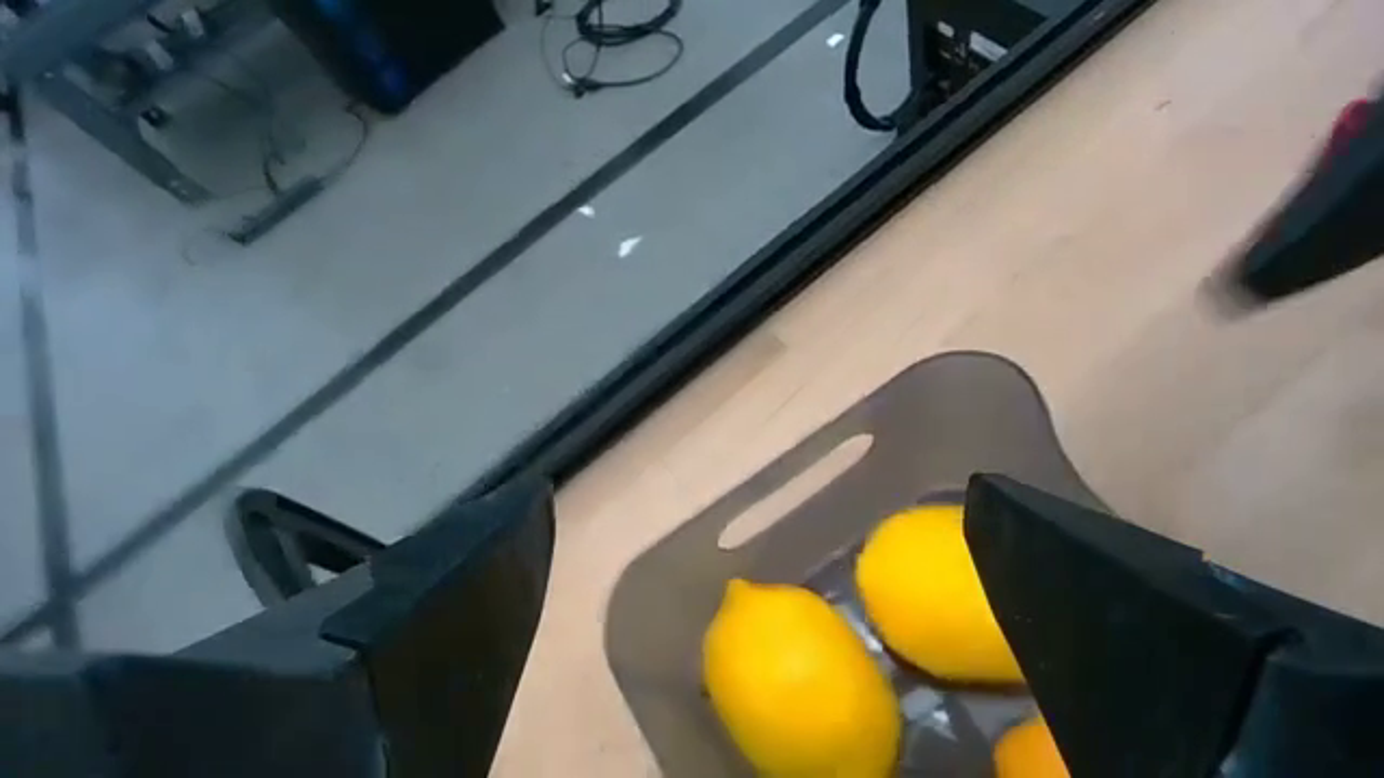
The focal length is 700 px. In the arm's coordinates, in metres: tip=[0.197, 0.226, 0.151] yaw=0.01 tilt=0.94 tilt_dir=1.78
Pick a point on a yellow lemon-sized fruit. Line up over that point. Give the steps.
Yellow lemon-sized fruit: pixel (801, 692)
Spot straight below the gripper: (836, 660)
Error right in the picture ~ -0.011 m
Error up in the picture ~ -0.008 m
Picture right, in the arm's axes = (cos(yaw), sin(yaw)) = (cos(0.01), sin(0.01)) = (1.000, 0.010)
Picture up, in the arm's axes = (-sin(yaw), cos(yaw)) = (-0.010, 1.000)
Move = error right * picture right + error up * picture up = -0.011 * (1.000, 0.010) + (-0.008) * (-0.010, 1.000) = (-0.011, -0.008) m
Target = tip + move = (0.197, 0.226) + (-0.011, -0.008) = (0.186, 0.218) m
Length of the move = sqrt((-0.011)**2 + (-0.008)**2) = 0.014 m
Lined up to begin with (within 0.02 m)? 0.014 < 0.02, so yes
